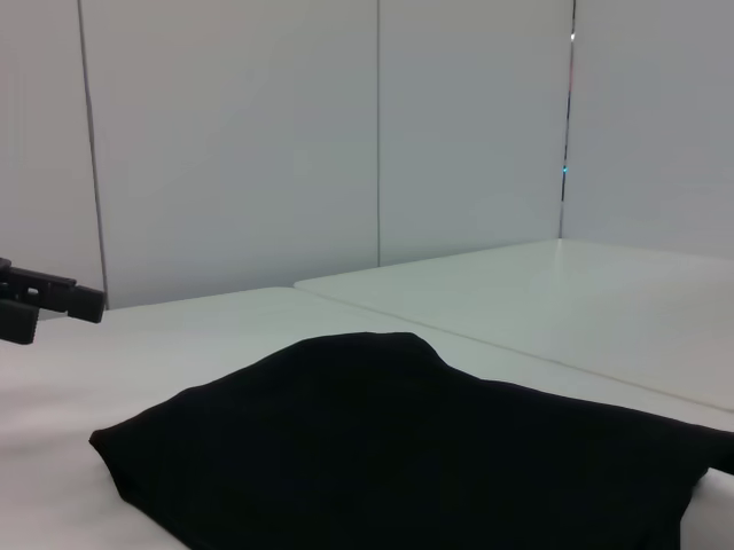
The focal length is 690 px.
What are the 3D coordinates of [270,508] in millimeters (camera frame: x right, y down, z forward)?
(-51, 114, 343)

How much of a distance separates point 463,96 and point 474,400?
2.297 ft

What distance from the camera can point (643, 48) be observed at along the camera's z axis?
107.4 cm

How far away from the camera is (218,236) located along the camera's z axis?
35.40 inches

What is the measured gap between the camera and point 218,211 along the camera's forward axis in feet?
2.93

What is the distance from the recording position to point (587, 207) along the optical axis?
1.19 m

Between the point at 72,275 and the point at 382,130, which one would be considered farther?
the point at 382,130

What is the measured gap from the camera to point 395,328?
687 mm

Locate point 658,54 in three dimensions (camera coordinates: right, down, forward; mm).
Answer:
(429, -336, 1058)

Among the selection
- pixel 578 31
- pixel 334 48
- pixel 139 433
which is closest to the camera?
pixel 139 433

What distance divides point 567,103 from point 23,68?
2.746ft

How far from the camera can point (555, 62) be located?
3.819 feet

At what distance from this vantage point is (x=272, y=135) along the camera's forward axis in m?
0.91

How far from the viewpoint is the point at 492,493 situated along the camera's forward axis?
0.36 meters

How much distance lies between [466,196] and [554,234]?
0.722ft

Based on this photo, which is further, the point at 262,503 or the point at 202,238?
the point at 202,238

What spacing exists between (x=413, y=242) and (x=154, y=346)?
52.4cm

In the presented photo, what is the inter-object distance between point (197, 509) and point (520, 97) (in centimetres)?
95.0

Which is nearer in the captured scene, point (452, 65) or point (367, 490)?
point (367, 490)

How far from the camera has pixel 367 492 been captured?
0.36m

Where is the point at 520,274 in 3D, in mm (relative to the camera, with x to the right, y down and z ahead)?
(198, -4, 946)

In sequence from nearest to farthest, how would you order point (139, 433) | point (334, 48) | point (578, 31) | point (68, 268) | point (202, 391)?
point (139, 433) < point (202, 391) < point (68, 268) < point (334, 48) < point (578, 31)

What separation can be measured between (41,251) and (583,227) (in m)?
0.84
